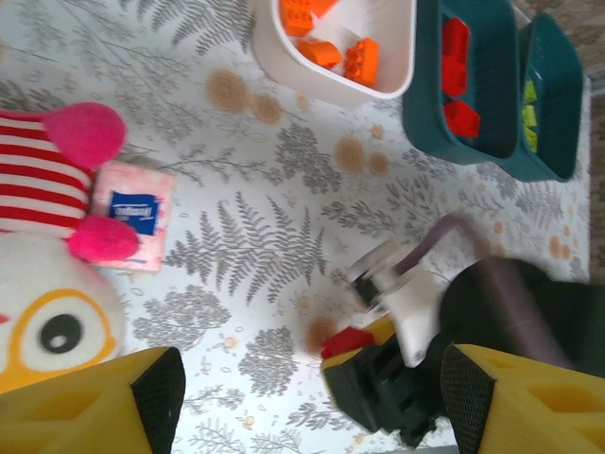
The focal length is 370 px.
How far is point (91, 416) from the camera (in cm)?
6.0
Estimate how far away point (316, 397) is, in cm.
35.8
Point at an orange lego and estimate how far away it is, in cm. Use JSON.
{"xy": [364, 54], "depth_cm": 38.4}
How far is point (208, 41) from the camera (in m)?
0.328
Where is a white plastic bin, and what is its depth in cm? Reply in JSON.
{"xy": [385, 21], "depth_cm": 41.3}
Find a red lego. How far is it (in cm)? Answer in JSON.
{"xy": [463, 118], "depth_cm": 48.4}
